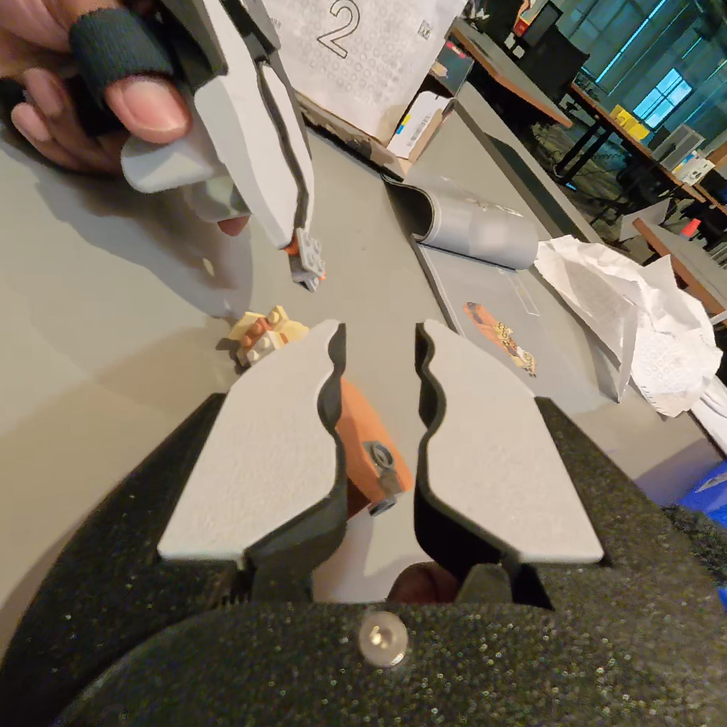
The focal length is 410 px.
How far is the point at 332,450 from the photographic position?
8.1cm

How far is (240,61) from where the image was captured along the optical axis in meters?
0.15

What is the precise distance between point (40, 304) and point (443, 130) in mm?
555

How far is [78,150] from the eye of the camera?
18.3 cm

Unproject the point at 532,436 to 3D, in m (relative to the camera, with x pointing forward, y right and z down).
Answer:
(0.083, 0.035, 0.015)

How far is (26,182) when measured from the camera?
0.623ft

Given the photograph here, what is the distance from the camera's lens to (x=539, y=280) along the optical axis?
16.66 inches

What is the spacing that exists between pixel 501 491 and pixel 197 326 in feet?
0.52

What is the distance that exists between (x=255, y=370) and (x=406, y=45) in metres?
0.39

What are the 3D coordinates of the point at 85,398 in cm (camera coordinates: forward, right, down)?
(15.0, -9.7, 1.2)

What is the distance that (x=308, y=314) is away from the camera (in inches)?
8.99

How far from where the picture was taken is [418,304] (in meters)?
0.29

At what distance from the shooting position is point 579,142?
4.38 meters

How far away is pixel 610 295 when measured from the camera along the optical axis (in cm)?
39.1

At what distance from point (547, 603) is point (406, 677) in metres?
0.02

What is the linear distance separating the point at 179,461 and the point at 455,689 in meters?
0.06

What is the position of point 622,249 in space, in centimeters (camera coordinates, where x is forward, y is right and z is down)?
(419.3, 274.9, -121.3)
